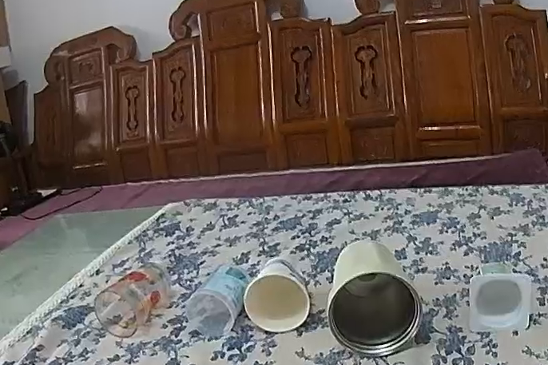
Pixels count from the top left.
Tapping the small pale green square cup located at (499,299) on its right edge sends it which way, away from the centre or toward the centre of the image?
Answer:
toward the centre
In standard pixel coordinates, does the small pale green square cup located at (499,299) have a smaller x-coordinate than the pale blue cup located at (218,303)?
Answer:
no
